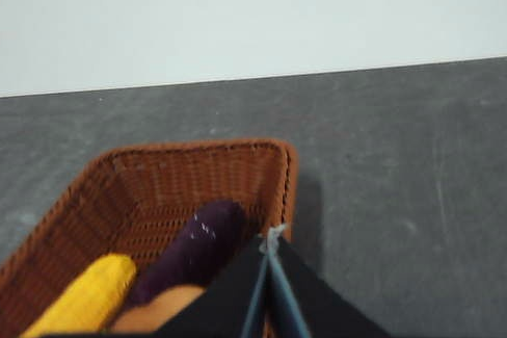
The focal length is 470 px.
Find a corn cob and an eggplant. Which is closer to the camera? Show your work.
Corn cob: pixel (84, 297), depth ~ 30.1 cm
Eggplant: pixel (193, 242), depth ~ 34.0 cm
Compare the depths: 30.1 < 34.0
Answer: corn cob
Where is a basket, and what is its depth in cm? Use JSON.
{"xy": [193, 166], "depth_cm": 44.7}
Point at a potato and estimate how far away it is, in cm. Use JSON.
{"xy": [158, 307], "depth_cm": 26.4}
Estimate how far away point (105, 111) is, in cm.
70.6
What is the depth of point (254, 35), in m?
0.73
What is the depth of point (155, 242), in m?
0.41
